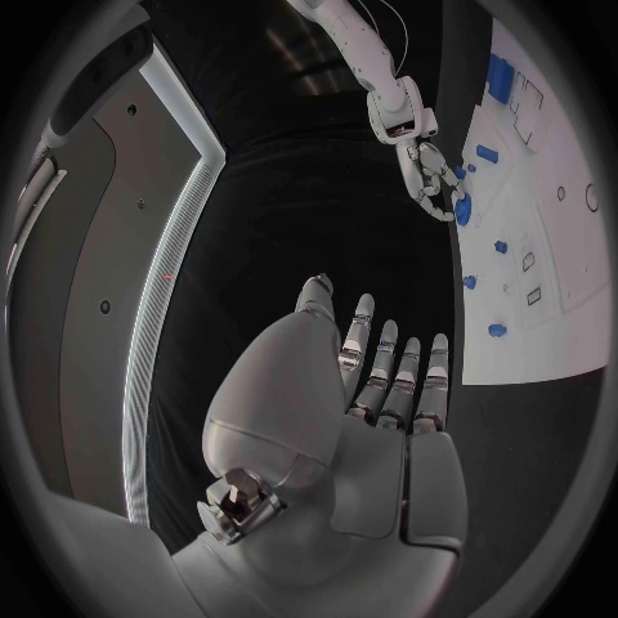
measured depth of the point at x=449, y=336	51 cm.
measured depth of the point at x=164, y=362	91 cm.
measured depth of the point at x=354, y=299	66 cm.
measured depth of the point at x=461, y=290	27 cm.
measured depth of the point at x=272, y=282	79 cm.
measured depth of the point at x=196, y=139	98 cm.
